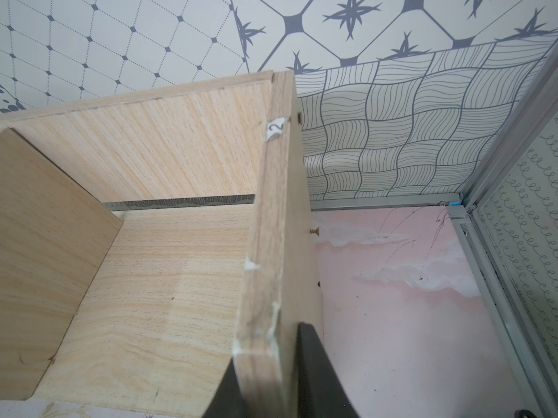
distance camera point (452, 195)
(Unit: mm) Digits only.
489
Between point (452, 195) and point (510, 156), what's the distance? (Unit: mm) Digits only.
118
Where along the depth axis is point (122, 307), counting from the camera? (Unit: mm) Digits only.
198
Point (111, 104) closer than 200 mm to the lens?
yes
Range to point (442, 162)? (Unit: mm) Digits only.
435
